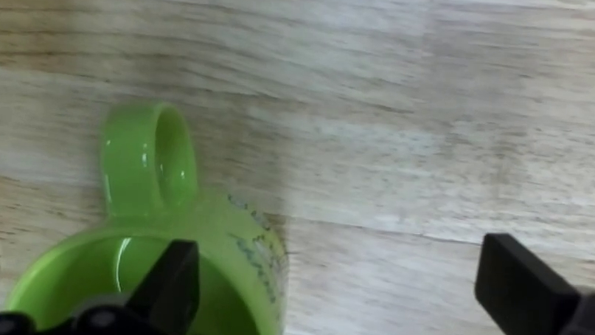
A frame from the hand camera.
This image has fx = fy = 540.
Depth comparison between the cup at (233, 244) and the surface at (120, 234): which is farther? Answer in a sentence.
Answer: The cup at (233, 244) is deeper.
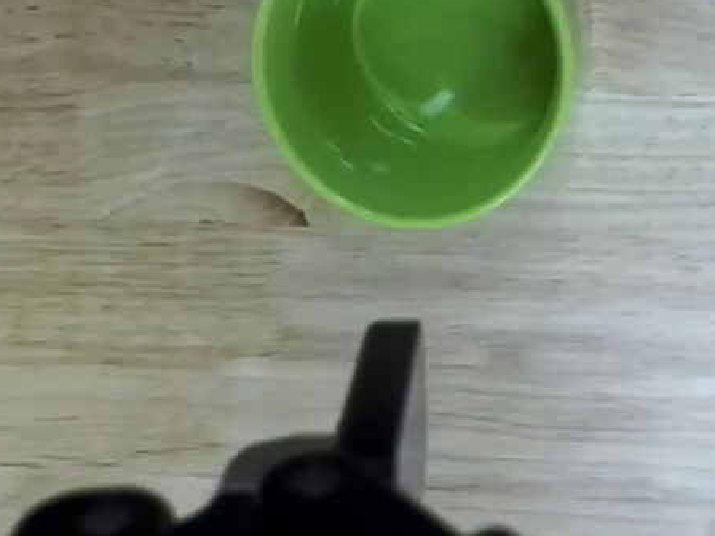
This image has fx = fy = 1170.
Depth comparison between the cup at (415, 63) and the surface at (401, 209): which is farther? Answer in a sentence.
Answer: The cup at (415, 63) is deeper.
